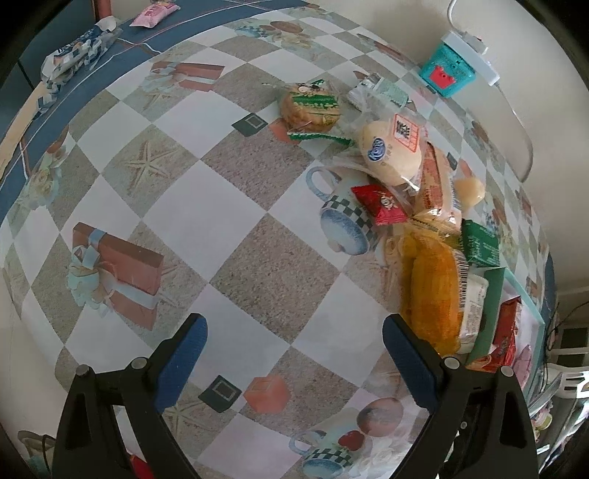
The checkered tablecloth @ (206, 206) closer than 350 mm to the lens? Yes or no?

Yes.

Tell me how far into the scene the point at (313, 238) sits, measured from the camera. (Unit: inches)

Roughly 6.2 in from the viewpoint.

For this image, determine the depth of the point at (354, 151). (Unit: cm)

16.1 cm.

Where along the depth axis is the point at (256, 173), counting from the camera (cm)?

15.6 cm from the camera.

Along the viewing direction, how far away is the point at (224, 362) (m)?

The depth is 0.128 m.

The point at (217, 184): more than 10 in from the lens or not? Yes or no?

No.

